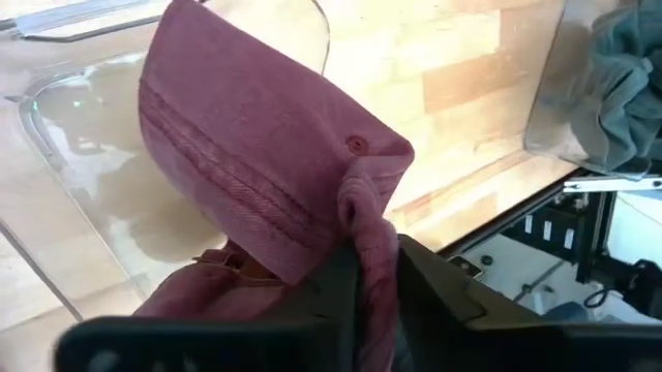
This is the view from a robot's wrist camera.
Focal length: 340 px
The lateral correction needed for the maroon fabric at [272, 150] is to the left.
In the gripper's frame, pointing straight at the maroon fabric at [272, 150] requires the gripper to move up.
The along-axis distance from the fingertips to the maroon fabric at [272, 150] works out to 0.016 m.
